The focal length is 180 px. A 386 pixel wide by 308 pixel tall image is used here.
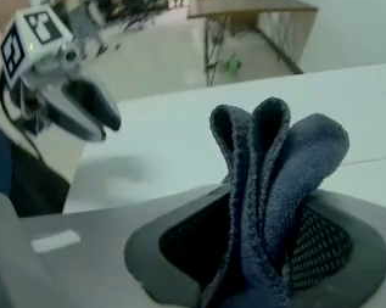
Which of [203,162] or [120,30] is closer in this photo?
[203,162]

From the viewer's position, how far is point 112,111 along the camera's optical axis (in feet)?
0.886

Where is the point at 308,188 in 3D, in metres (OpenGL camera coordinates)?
(0.051, -0.019, -0.076)

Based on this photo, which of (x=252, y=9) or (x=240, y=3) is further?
(x=240, y=3)

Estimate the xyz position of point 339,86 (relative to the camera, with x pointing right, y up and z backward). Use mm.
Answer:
(348, 147, -327)

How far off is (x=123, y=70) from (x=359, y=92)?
2568mm

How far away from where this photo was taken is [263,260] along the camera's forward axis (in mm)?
81

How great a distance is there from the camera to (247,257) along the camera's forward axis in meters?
0.084

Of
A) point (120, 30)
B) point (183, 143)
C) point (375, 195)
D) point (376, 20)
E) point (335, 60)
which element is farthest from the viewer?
point (120, 30)

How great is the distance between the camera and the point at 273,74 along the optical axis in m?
1.544

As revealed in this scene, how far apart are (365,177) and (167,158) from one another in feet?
1.098

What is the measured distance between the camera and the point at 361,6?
1.532 feet

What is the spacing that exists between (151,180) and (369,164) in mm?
363

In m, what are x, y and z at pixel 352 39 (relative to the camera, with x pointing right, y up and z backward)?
(0.888, 0.623, -0.633)

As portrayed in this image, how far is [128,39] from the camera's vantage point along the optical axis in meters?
3.000

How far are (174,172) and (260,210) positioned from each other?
0.823ft

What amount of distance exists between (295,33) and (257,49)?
71.5 cm

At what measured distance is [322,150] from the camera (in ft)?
0.249

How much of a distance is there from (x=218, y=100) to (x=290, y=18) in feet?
5.161

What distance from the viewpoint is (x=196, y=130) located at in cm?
36.7

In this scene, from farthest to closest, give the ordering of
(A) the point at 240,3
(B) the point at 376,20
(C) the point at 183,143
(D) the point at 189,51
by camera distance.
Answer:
(D) the point at 189,51 > (A) the point at 240,3 > (B) the point at 376,20 > (C) the point at 183,143

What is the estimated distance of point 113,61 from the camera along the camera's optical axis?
2566 millimetres

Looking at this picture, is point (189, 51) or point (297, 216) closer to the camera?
point (297, 216)
